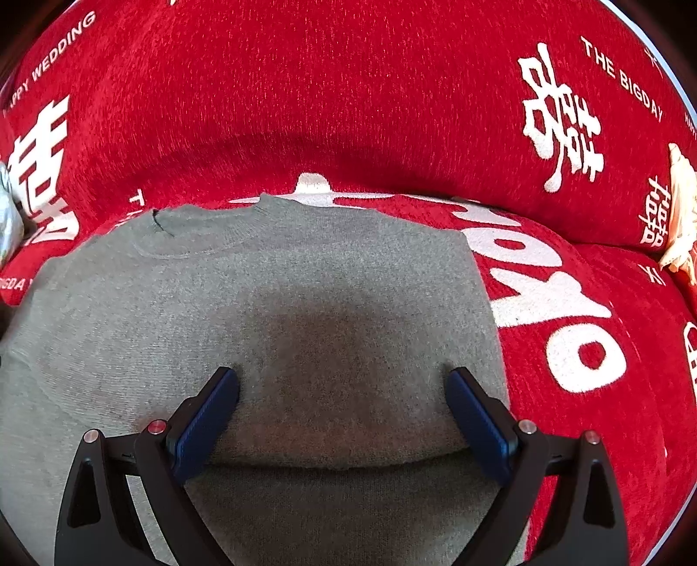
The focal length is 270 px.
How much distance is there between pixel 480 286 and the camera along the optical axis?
0.157 metres

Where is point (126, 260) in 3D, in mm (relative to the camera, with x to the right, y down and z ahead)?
(-190, -33, 179)

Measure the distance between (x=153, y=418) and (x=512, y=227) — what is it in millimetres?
366

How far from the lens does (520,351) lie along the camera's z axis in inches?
5.50

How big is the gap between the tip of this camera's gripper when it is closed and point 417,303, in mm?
59

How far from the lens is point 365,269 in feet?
0.561

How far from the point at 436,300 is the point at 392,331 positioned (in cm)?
3.8

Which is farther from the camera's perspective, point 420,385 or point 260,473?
point 420,385

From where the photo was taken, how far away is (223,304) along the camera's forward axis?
151 millimetres

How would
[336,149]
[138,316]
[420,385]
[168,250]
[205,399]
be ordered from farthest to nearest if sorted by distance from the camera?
[336,149] > [168,250] > [138,316] > [420,385] > [205,399]

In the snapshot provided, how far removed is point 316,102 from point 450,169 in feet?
0.492

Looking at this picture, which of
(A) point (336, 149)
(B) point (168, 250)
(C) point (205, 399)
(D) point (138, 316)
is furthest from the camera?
(A) point (336, 149)

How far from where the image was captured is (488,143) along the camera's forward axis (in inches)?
8.36

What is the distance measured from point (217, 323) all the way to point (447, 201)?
0.937 ft

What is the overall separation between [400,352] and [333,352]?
0.033m

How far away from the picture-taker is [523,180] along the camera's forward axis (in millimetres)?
237

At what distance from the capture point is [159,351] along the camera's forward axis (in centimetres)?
12.5

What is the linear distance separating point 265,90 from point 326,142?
0.270ft

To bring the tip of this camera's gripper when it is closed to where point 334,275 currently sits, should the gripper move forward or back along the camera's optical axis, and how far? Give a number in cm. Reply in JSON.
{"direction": "forward", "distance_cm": 3.8}

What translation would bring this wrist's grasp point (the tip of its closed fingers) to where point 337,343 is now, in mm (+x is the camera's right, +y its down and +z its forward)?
(-3, -14, 1)

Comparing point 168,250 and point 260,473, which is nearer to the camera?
point 260,473

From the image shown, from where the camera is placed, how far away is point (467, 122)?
0.202 metres

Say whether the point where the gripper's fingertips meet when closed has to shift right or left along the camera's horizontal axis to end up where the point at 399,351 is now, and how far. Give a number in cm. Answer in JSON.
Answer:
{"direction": "right", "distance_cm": 2.7}

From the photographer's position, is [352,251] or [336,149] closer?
[352,251]

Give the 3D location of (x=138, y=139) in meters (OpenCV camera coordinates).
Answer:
(-0.240, -0.187, 0.205)

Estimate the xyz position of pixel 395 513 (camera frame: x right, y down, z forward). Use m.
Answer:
(0.021, 0.085, 0.079)

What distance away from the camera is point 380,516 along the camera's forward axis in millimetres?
78
